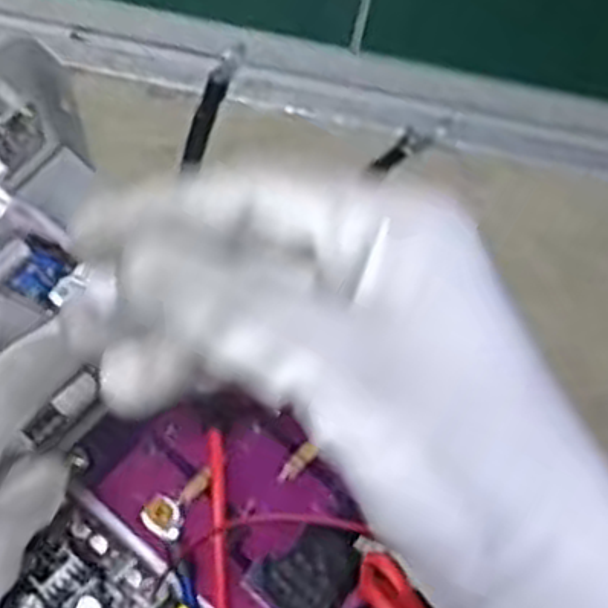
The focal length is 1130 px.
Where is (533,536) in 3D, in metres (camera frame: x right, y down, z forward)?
(0.050, 0.051, 0.247)

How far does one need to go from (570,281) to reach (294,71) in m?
0.183

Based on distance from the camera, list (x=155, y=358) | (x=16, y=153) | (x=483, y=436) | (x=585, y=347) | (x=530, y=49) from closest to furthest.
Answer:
(x=483, y=436)
(x=155, y=358)
(x=16, y=153)
(x=585, y=347)
(x=530, y=49)

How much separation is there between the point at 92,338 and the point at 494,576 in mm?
115

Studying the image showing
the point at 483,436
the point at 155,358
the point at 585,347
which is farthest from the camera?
the point at 585,347

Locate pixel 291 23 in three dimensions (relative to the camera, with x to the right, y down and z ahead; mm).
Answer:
(-8, -151, 637)

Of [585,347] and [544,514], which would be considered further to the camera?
[585,347]

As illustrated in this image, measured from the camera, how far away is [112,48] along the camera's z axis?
2.019 feet

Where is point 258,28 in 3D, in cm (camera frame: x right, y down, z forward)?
(-2.5, -14.8, 63.5)

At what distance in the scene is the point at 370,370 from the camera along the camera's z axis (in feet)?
0.793

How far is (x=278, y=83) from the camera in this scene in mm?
613

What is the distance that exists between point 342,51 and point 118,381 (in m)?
0.377

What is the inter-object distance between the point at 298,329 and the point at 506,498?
0.059 metres

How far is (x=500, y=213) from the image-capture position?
58.8 centimetres

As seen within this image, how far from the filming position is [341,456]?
0.253 metres

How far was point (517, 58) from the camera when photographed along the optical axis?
24.85 inches

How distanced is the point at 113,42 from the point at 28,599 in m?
0.356

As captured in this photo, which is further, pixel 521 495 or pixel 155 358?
pixel 155 358

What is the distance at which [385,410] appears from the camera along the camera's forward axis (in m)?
0.242

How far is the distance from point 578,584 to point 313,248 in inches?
3.82

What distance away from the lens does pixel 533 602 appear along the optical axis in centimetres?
25.1

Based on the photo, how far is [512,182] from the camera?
59.7cm

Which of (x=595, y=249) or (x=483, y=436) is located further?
(x=595, y=249)
